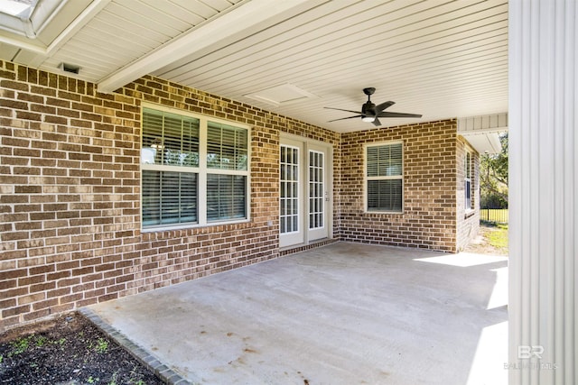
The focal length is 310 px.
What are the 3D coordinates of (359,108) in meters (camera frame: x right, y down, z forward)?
(1.26, -1.49, 5.55)

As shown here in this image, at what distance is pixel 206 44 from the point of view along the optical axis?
2.58 m

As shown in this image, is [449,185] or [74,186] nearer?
[74,186]

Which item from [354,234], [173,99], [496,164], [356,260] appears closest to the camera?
[173,99]

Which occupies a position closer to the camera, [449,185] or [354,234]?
[449,185]

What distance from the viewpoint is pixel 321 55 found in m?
3.39

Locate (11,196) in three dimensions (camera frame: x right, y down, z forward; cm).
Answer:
(-262, 3, 295)

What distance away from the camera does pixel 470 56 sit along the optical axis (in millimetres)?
3443

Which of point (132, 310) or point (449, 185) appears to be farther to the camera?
point (449, 185)

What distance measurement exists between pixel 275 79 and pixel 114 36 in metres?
2.04

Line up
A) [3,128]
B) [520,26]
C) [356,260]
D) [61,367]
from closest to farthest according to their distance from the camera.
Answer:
1. [520,26]
2. [61,367]
3. [3,128]
4. [356,260]

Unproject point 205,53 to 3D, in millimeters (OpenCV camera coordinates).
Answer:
(-905, -1506, 3389)

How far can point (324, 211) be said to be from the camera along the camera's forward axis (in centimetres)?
745

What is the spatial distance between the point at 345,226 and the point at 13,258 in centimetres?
621

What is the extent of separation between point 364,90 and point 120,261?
154 inches

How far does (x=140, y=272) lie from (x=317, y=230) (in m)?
4.18

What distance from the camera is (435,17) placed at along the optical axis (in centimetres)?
266

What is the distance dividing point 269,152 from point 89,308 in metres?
3.57

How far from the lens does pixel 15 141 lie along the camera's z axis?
2.97 metres

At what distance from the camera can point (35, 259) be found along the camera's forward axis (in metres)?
3.09

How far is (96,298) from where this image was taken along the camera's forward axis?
11.5 feet

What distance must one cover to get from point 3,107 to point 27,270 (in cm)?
155

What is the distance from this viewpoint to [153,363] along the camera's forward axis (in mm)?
2256
